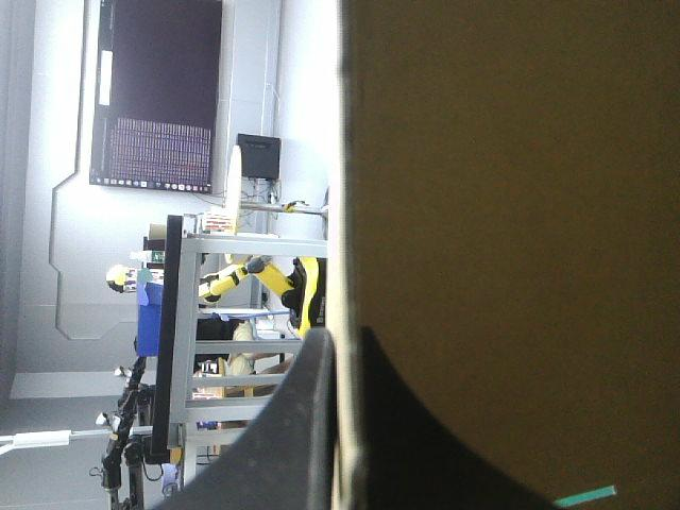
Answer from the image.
1. What's the depth to the spot at <105, 302>? Measure in metres.
approximately 6.08 m
2. How far is the spot at <38, 234> from me, looking through this camera? Measure in metres.
approximately 5.85 m
3. Camera distance of the spot at <39, 236>? Measure in metres.
approximately 5.86 m
4. Estimate how far from the lens the spot at <121, 60> is. Measure in metres.
approximately 6.12 m
